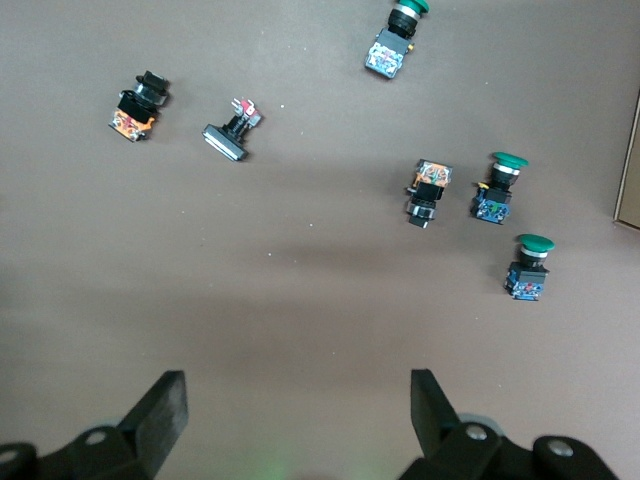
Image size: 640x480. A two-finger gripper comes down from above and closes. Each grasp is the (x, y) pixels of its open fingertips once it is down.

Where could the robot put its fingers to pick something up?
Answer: [[468, 181], [515, 191]]

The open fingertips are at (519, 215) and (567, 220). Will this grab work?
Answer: No

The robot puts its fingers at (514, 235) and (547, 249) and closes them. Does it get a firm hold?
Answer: Yes

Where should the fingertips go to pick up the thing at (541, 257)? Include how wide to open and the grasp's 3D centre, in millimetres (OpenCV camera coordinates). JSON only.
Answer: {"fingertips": [[504, 262], [549, 268]], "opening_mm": 58, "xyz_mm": [259, 30, 488]}

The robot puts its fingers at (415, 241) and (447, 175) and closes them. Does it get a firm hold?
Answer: No

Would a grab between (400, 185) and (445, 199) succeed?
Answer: Yes

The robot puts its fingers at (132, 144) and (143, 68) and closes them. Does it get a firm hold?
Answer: Yes

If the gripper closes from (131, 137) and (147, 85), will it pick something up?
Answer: No

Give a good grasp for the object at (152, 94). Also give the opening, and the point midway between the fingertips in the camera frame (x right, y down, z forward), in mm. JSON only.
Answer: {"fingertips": [[121, 89], [165, 121]], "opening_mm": 59, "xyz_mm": [-207, -157, 444]}

